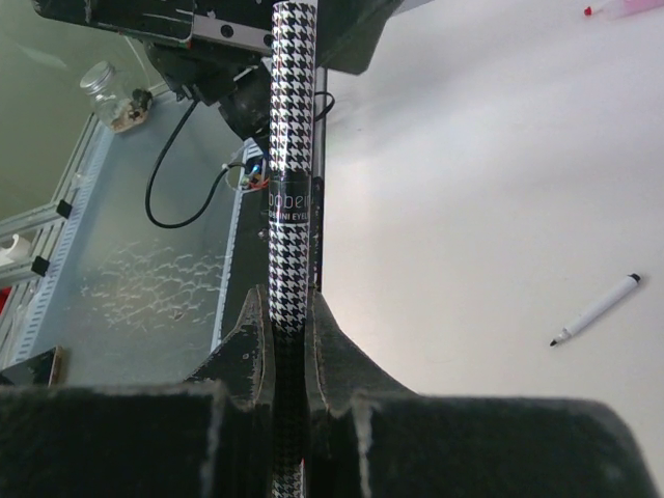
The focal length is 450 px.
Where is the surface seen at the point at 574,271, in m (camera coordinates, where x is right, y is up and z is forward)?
(0.207, -0.019, 0.399)

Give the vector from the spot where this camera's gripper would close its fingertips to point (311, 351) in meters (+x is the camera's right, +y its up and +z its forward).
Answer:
(0.009, -0.004, -0.055)

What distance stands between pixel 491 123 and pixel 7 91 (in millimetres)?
1528

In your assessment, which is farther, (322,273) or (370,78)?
(370,78)

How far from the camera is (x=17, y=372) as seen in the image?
1.949ft

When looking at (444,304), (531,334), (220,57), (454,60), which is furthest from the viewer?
(454,60)

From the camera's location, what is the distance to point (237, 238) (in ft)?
1.89

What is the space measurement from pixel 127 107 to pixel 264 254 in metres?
0.52

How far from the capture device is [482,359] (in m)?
0.39

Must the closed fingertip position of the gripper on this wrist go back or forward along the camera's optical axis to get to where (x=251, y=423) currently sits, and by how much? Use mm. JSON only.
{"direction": "back", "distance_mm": 107}

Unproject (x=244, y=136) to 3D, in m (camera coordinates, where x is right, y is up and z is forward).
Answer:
(-0.109, 0.139, 0.547)

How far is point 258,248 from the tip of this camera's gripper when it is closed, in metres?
0.41

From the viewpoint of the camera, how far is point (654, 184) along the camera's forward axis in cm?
41.4

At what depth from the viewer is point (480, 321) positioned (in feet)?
1.33

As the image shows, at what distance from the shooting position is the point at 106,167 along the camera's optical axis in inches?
32.20

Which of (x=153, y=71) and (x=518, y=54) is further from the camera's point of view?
(x=153, y=71)

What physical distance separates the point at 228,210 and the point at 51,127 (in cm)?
124.2

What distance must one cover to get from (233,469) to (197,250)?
0.58 metres

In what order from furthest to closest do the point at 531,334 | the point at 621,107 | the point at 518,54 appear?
the point at 518,54 → the point at 621,107 → the point at 531,334

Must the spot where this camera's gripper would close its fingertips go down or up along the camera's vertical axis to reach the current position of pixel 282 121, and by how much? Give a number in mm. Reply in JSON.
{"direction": "up", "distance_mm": 45}

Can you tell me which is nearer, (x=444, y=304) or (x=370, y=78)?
(x=444, y=304)

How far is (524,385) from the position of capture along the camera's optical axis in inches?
14.45

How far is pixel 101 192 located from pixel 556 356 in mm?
746

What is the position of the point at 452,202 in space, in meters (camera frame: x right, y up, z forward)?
(0.126, 0.049, 0.483)

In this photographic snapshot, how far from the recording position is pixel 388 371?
0.41 meters

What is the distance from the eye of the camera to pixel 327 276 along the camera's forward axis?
1.623ft

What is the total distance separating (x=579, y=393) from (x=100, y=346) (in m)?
0.54
